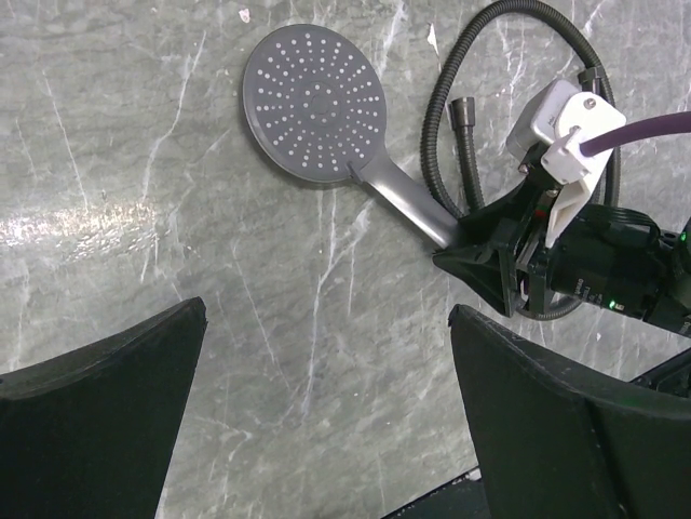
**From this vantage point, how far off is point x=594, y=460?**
About 6.3 centimeters

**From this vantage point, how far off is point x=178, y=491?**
About 30.1 centimeters

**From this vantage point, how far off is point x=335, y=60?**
About 33.1 centimeters

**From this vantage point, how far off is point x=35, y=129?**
About 26.4 centimeters

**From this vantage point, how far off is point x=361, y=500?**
About 36.5 centimeters

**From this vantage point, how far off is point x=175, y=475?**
About 30.0 centimeters

